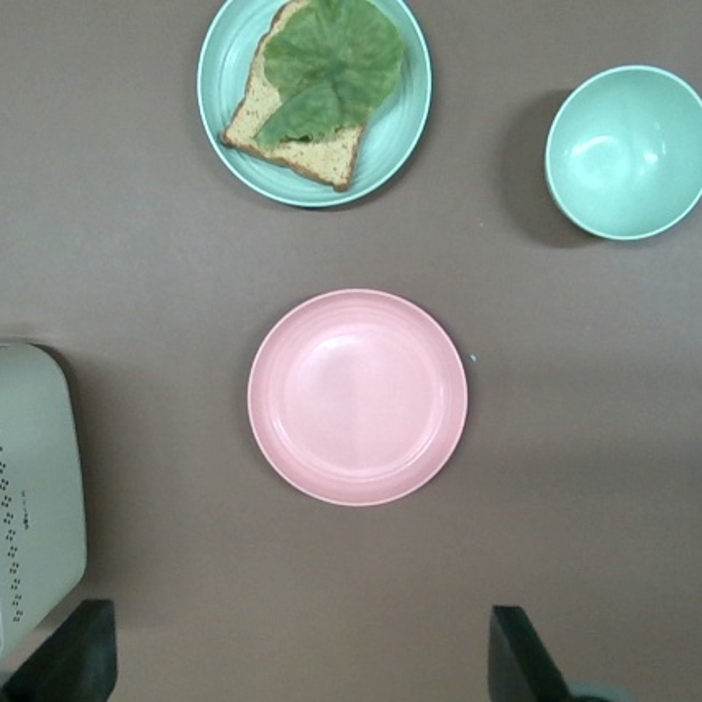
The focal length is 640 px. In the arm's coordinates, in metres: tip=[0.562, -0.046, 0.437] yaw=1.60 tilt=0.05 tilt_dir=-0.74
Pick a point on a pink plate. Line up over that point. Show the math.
Pink plate: at (358, 397)
Going straight down, the gripper lands at: (347, 409)
Gap right in the picture ≈ 0.010 m
Gap up in the picture ≈ 0.012 m
Picture right, in the arm's axes = (cos(yaw), sin(yaw)) = (cos(1.60), sin(1.60)) = (-0.029, 1.000)
Picture up, in the arm's axes = (-sin(yaw), cos(yaw)) = (-1.000, -0.029)
Move = gap right · picture right + gap up · picture up = 0.010 · (-0.029, 1.000) + 0.012 · (-1.000, -0.029) = (-0.012, 0.010) m
Goal = tip + move = (0.562, -0.046) + (-0.012, 0.010) = (0.550, -0.036) m
Length of the move = √((-0.012)² + 0.010²) = 0.016 m
Lined up before the move (within 0.02 m)? 0.016 < 0.02, so yes
